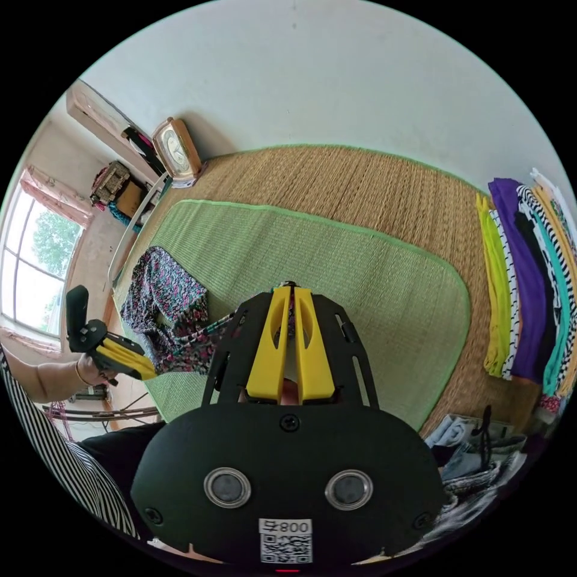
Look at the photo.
<question>From where this photo was taken, how far away is the green mat near 336,270?
(A) 27.3 centimetres
(B) 52.9 centimetres
(C) 14.1 centimetres
(D) 7.3 centimetres</question>
<answer>A</answer>
<question>Range to point 309,243?
(A) 6.8 centimetres
(B) 30.5 centimetres
(C) 14.4 centimetres
(D) 64.3 centimetres</question>
<answer>B</answer>
<question>So how far away from us is point 421,364 in this picture?
(A) 11.8 centimetres
(B) 19.1 centimetres</question>
<answer>B</answer>
<question>Find the depth of point 195,323.
(A) 63.9 centimetres
(B) 17.8 centimetres
(C) 33.7 centimetres</question>
<answer>C</answer>
<question>Looking at this photo, what's the depth of point 172,180?
(A) 138.9 centimetres
(B) 69.3 centimetres
(C) 278.3 centimetres
(D) 34.6 centimetres</question>
<answer>B</answer>
<question>How far back from the lens is point 283,244?
(A) 51.2 centimetres
(B) 80.9 centimetres
(C) 127.8 centimetres
(D) 32.4 centimetres</question>
<answer>D</answer>
